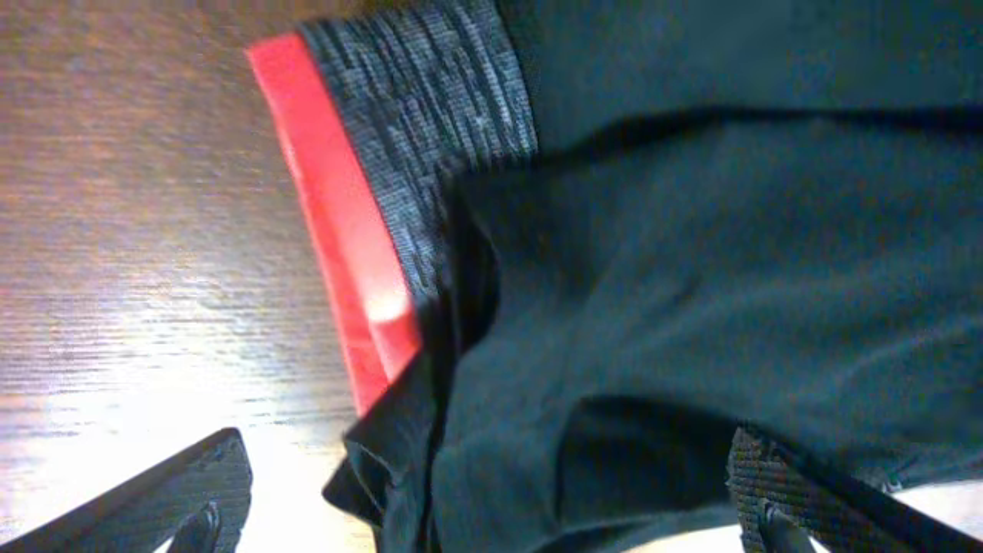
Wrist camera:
The gripper tips — how far from the cloth at (731,229)?
=> Estimated at 9.9 centimetres.
